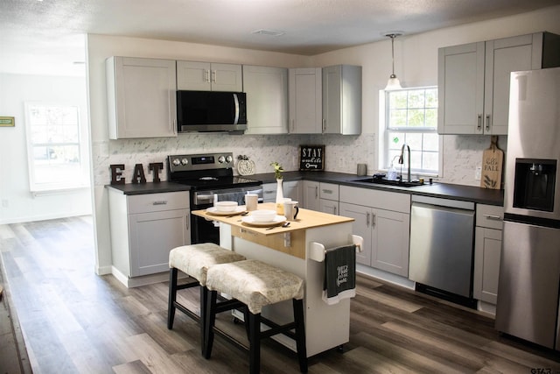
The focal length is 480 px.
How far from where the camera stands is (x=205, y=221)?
15.3 ft

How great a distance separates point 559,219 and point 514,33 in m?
1.82

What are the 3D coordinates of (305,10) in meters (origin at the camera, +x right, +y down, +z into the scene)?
(0.20, -1.39, 3.82)

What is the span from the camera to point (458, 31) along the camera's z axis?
4.45m

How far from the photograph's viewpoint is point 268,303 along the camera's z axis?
2.71 meters

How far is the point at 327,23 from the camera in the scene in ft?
14.0

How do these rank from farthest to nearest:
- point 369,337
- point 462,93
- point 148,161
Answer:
point 148,161 > point 462,93 > point 369,337

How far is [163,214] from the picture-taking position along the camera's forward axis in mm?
4512

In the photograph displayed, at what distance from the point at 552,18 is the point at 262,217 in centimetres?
285

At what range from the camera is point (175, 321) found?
3695 mm

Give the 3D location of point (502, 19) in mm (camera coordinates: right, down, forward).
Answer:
(1896, -1423, 4125)

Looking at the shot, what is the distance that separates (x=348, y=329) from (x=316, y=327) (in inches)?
11.1

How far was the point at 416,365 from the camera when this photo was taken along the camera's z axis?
2980mm

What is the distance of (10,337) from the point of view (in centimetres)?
129

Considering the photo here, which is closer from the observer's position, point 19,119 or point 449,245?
point 449,245

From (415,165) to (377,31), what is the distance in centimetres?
142

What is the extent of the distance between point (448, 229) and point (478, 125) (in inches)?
35.7

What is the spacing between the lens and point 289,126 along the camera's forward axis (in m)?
5.69

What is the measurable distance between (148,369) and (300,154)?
3.72 meters

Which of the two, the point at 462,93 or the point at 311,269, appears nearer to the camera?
the point at 311,269

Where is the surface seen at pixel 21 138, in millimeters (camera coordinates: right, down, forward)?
(-4058, -755, 7605)

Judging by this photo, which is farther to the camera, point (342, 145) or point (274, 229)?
point (342, 145)

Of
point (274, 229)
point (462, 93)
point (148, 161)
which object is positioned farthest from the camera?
point (148, 161)
